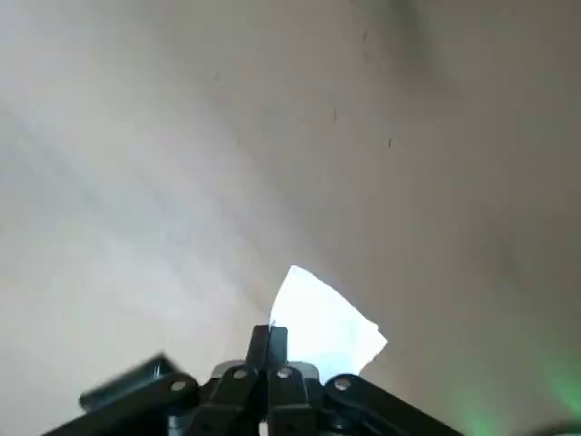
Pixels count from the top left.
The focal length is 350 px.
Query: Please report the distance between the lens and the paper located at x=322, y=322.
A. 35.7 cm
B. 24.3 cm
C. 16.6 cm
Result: C
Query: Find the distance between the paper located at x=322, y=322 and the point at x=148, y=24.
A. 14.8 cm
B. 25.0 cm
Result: B
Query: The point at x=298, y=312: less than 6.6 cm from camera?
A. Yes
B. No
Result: B
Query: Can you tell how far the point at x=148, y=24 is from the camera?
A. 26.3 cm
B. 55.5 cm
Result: A
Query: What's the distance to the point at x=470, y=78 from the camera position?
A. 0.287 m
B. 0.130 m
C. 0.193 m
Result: A
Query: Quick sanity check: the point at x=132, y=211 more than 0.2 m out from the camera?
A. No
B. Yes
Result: B
